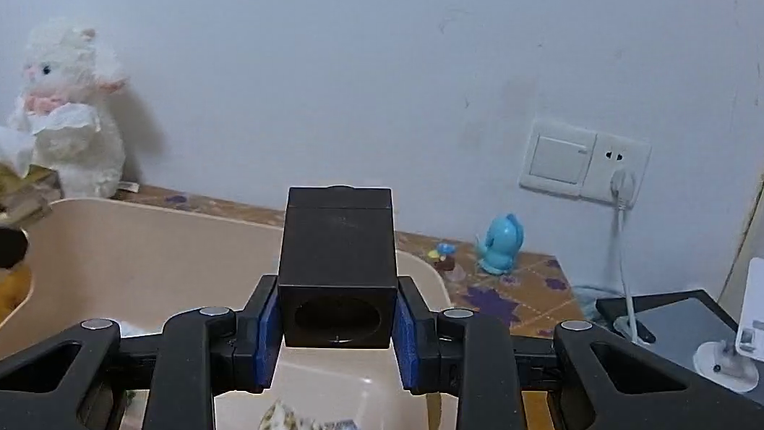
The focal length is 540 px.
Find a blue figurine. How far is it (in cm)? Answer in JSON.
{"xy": [499, 247], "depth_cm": 60.8}
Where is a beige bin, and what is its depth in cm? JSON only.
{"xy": [134, 263], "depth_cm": 40.1}
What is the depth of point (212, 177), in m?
0.71
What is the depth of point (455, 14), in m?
0.61
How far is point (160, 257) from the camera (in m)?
0.40
